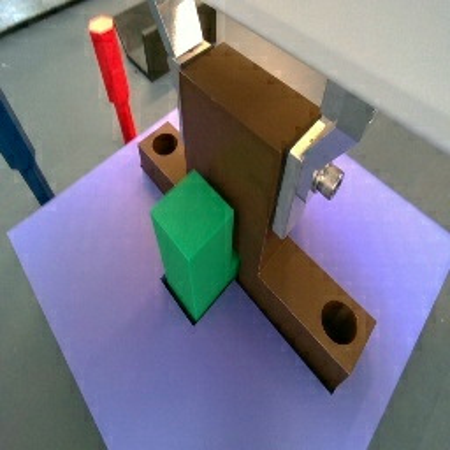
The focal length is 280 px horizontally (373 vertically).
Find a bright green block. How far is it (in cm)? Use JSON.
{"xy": [192, 224], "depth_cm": 13.1}
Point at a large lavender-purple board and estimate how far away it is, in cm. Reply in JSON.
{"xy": [148, 377], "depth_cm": 15.2}
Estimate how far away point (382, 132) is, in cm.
32.4
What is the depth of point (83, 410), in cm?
19.3
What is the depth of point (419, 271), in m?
0.183
